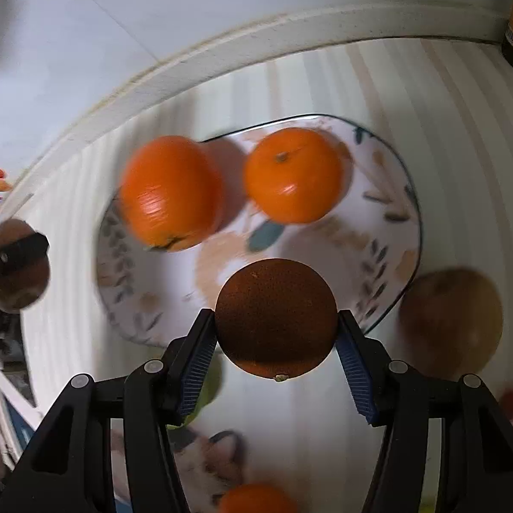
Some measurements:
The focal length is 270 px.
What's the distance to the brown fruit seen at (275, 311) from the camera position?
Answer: Roughly 0.090 m from the viewpoint.
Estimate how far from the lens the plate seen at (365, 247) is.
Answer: Looks like 0.160 m.
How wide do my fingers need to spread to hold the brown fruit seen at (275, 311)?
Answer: Approximately 0.047 m.
